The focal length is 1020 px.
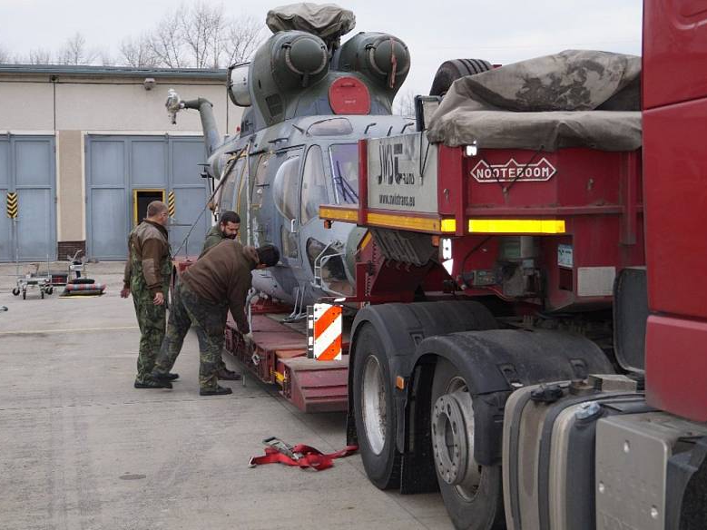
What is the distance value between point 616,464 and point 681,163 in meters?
1.13

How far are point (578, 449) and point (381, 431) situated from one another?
2885 mm

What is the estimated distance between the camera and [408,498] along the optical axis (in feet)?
21.3

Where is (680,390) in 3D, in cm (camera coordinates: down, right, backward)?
(45, 117, -365)

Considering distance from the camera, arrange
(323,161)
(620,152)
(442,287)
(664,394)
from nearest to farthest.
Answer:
1. (664,394)
2. (620,152)
3. (442,287)
4. (323,161)

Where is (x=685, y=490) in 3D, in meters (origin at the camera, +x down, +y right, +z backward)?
(0.75, 1.11, -3.39)

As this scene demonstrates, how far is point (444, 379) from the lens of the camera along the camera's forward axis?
5.64 m

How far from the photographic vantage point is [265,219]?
11378 mm

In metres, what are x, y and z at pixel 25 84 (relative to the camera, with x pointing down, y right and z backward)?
(-5.30, -9.63, -29.94)

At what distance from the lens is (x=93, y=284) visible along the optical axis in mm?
21251

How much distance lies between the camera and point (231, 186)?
13.3m

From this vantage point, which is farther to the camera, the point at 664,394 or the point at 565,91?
the point at 565,91

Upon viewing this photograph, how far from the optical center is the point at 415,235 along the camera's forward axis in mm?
6429

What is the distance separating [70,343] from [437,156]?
9626 mm

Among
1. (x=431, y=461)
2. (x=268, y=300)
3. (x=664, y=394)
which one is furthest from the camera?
(x=268, y=300)

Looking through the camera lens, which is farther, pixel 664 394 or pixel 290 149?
pixel 290 149

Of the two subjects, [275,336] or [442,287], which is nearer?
[442,287]

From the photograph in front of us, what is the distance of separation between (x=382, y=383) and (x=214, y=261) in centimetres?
345

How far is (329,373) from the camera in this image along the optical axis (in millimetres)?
8282

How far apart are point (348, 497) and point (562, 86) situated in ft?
9.56

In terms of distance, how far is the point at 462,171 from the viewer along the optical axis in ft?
17.2

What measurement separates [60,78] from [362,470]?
1004 inches

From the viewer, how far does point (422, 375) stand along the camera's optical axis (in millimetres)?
5878
